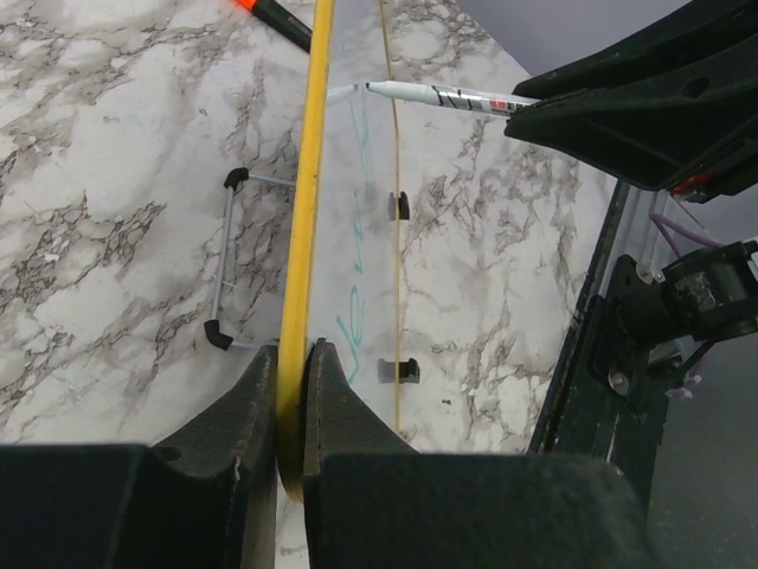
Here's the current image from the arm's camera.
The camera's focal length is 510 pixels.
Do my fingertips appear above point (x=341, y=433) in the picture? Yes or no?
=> Yes.
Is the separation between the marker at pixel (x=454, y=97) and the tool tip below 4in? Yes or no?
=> No.
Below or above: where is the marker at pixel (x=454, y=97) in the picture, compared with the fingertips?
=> Above.
